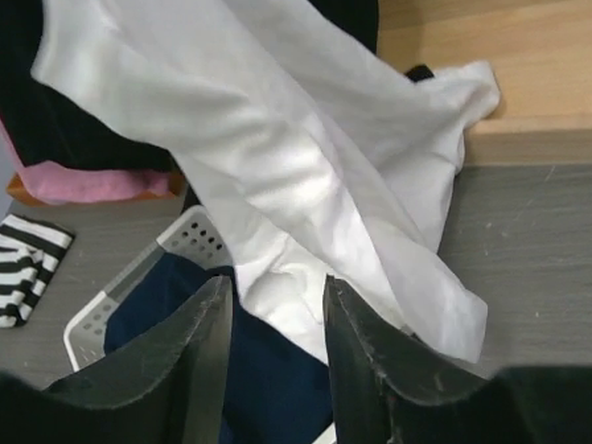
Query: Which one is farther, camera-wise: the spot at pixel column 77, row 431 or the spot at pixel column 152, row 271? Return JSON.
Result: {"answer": "spot at pixel column 152, row 271"}
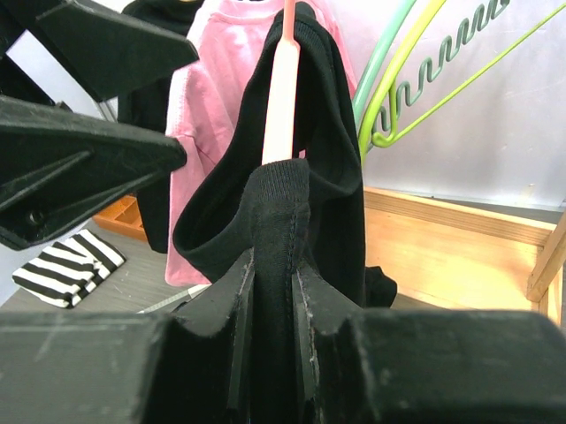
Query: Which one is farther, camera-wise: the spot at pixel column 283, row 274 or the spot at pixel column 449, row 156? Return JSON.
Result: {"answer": "spot at pixel column 449, row 156"}
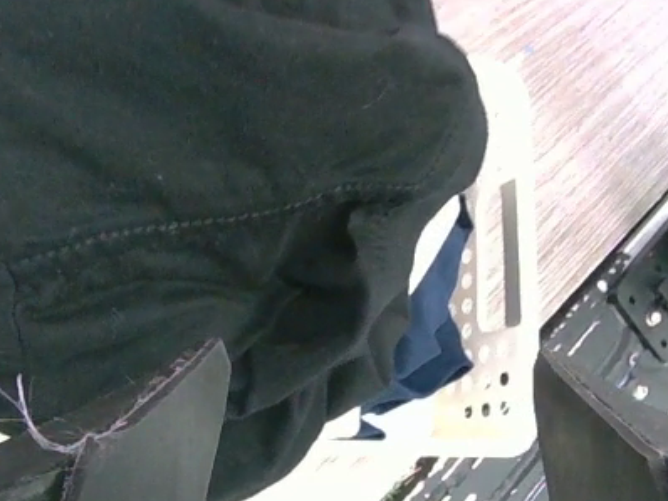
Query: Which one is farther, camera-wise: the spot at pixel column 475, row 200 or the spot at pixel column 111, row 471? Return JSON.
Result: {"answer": "spot at pixel column 475, row 200"}
